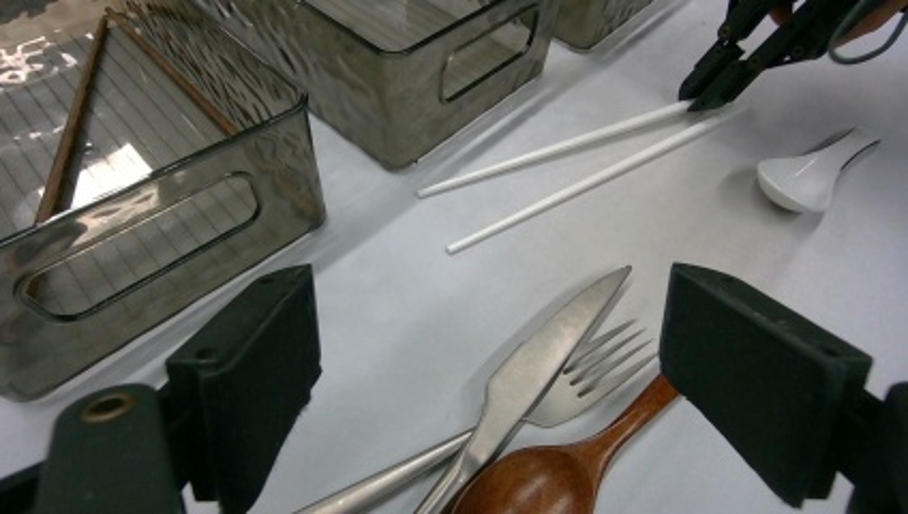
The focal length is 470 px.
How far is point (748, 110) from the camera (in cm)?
32.8
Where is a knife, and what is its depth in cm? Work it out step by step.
Location: (519, 384)
Opposite edges: (497, 369), (539, 402)
Size in pixels = sqrt((539 - 497)^2 + (402 - 369)^2) = 53 px
Actual size ≈ 2.3 cm
Depth = focal length * actual size / size in pixels = 470 * 2.3 / 53 = 20.4 cm
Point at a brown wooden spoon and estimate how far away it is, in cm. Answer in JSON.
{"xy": [542, 478], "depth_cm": 17.2}
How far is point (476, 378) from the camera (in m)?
0.206
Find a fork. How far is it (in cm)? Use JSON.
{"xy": [592, 378], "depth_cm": 21.0}
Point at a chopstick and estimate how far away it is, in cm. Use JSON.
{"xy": [694, 131], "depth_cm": 30.5}
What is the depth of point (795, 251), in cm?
25.9
